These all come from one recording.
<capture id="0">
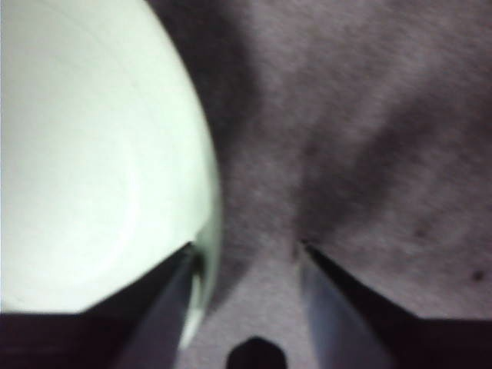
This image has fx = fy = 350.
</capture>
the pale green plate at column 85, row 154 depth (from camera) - 14.6 cm.
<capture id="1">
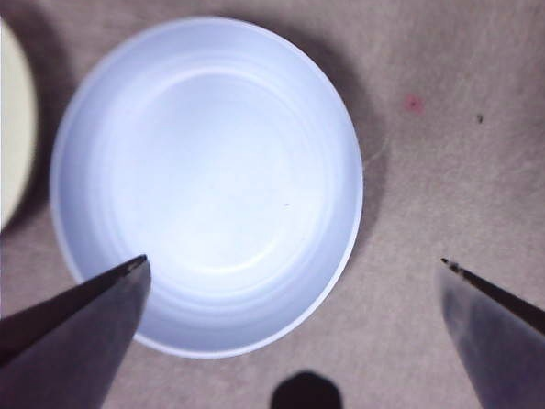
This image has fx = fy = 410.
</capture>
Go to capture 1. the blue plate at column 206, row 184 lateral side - Left.
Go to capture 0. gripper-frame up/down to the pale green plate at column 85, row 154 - Up by 3.1 cm.
